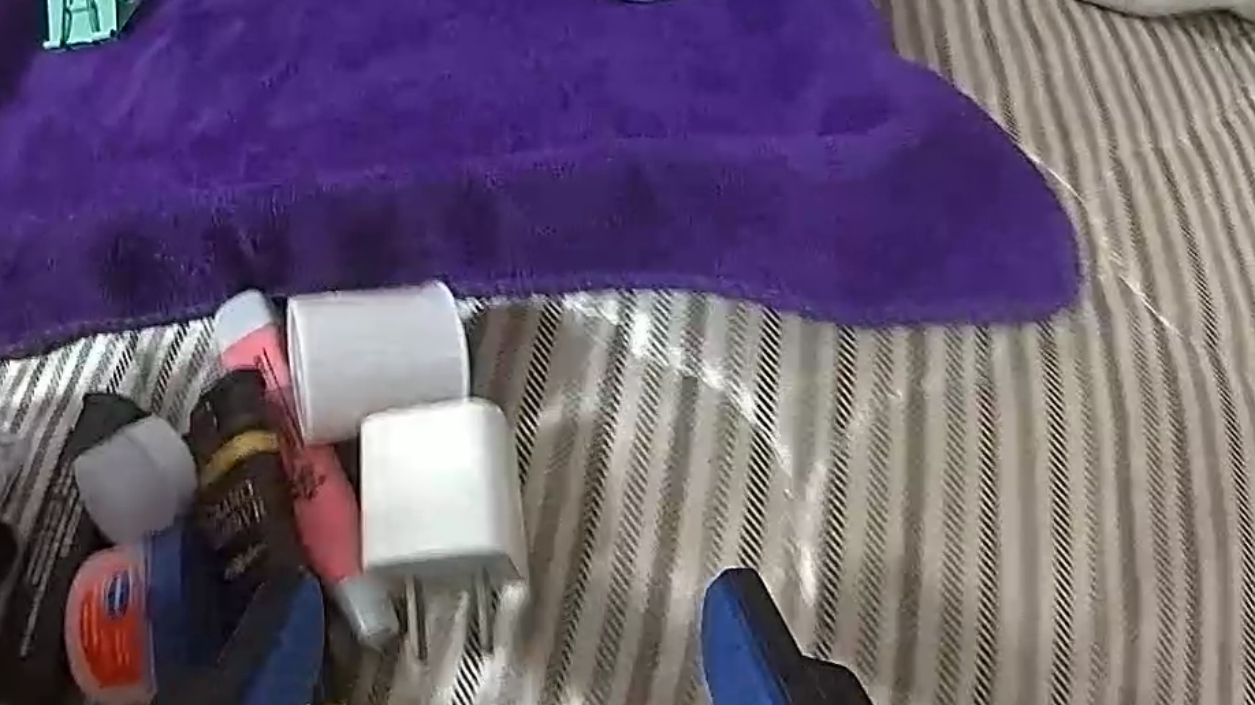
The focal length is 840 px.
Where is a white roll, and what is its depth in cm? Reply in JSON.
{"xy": [362, 355], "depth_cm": 15.5}
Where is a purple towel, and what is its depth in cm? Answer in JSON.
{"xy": [371, 71], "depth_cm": 23.3}
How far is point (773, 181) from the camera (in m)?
0.15
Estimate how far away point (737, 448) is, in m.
0.16
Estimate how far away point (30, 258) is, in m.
0.18
